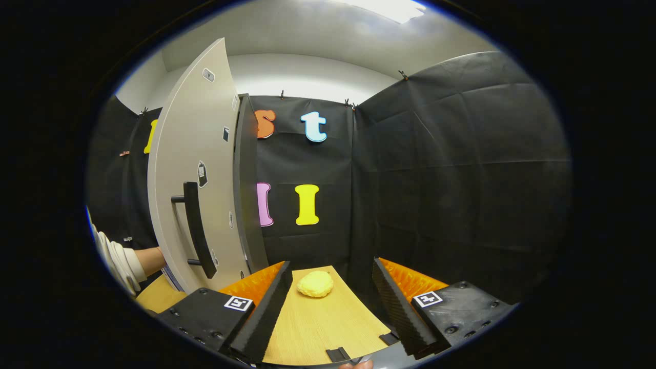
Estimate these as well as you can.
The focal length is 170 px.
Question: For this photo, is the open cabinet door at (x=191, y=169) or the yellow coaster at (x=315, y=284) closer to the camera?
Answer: the open cabinet door

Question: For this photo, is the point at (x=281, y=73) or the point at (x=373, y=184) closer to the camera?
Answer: the point at (x=373, y=184)

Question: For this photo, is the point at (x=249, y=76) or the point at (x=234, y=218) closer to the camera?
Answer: the point at (x=234, y=218)

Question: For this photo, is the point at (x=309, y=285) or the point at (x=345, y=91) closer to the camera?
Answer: the point at (x=309, y=285)

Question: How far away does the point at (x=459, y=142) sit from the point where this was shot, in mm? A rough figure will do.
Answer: 426 mm

